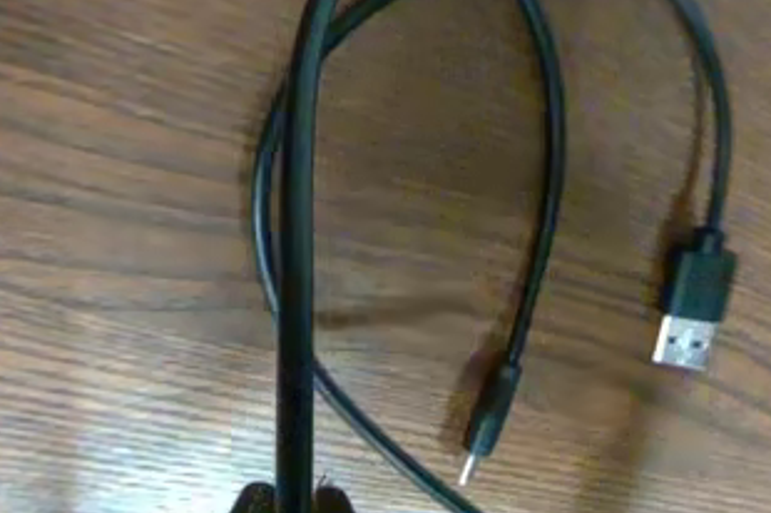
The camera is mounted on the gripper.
<question>Between the small plug located at (491, 412) and the USB plug located at (697, 307), which would min() with key set to pixel x return, the small plug located at (491, 412) or the USB plug located at (697, 307)?
(1) the USB plug
(2) the small plug</question>
<answer>(2) the small plug</answer>
<question>To tow the USB plug located at (697, 307) toward the nearer side edge of the picture, do you pull it left?
(1) no
(2) yes</question>
<answer>(1) no</answer>
